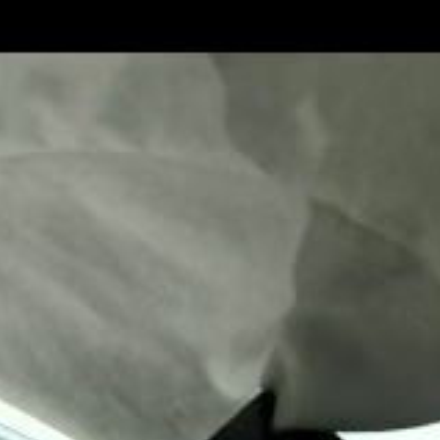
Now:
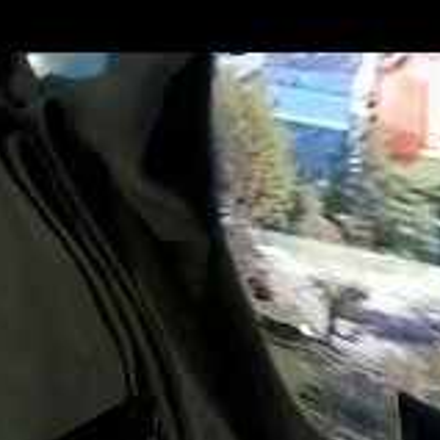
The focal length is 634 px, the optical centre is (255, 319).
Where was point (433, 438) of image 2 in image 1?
on the gripper
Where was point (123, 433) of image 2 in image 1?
on the gripper
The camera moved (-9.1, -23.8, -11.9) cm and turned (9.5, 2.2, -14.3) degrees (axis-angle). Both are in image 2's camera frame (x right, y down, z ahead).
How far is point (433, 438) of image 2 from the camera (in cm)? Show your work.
Match in image 1: it moves with the camera, so can't triangulate
Depth by eye ≈ 13.7 cm
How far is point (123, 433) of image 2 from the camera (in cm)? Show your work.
Match in image 1: it moves with the camera, so can't triangulate
Depth by eye ≈ 13.9 cm
